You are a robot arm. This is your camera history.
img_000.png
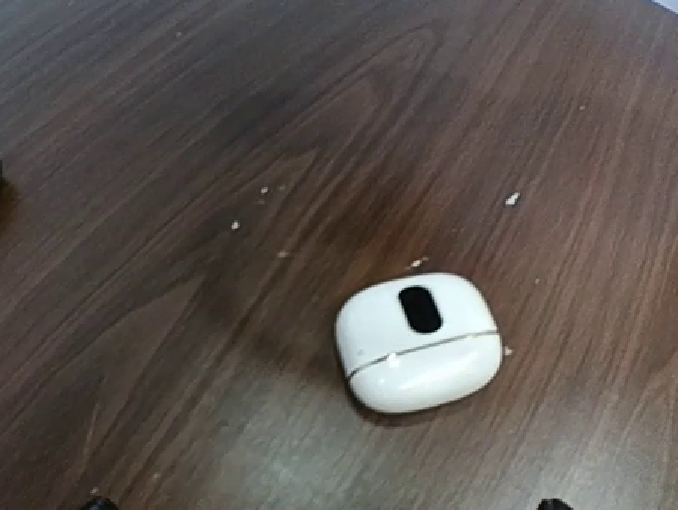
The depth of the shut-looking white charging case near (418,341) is 15.6 centimetres.
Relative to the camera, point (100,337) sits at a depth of 17.4 centimetres.
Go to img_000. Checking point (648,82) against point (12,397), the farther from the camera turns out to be point (648,82).
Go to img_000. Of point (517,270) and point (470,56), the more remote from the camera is point (470,56).
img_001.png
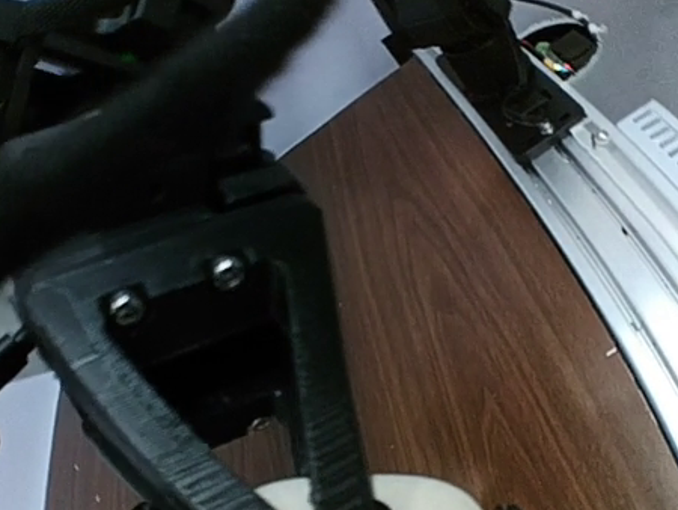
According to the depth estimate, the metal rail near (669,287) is 25.6 centimetres from the camera.
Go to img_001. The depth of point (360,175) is 49.7 centimetres.
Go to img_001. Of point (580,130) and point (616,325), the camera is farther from point (580,130).
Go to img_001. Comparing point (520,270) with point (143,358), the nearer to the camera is point (143,358).
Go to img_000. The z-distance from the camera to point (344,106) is 25.4 centimetres.
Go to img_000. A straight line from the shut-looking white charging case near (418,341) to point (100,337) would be 11.6 centimetres long.
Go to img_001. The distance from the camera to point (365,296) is 40.8 centimetres.
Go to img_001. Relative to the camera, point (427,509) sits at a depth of 7.9 centimetres.
